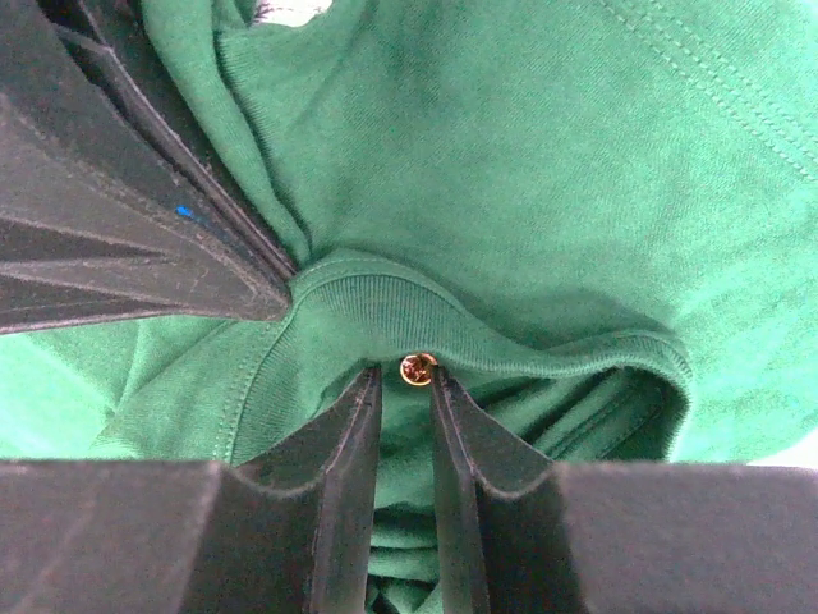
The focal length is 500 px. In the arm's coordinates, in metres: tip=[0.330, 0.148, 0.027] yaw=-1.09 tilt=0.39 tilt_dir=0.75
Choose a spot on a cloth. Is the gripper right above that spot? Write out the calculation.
Cloth: pixel (552, 197)
Going straight down, the gripper lands at: (405, 373)
Gap right in the image ≈ 0.037 m
Gap up in the image ≈ 0.052 m
Image right, in the arm's axes = (cos(yaw), sin(yaw)) = (cos(-1.09), sin(-1.09)) = (0.462, -0.887)
Image up, in the arm's axes = (-sin(yaw), cos(yaw)) = (0.887, 0.462)
Move = gap right * image right + gap up * image up = 0.037 * (0.462, -0.887) + 0.052 * (0.887, 0.462) = (0.063, -0.009) m
Target = tip + move = (0.330, 0.148) + (0.063, -0.009) = (0.393, 0.139) m
Distance to move = sqrt(0.063^2 + (-0.009)^2) = 0.064 m
Lined up (within 0.02 m)? 0.064 >= 0.02, so no
